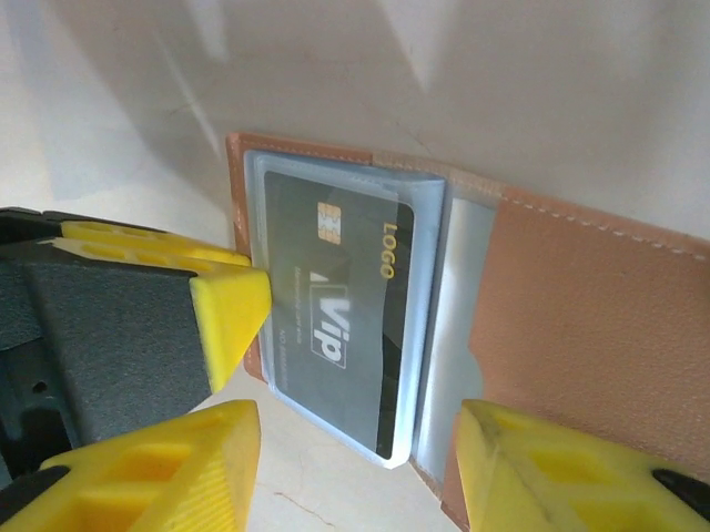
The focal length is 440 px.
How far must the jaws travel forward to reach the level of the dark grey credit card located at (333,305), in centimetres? 4.5
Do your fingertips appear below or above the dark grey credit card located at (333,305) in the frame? Below
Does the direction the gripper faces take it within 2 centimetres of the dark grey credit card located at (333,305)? Yes
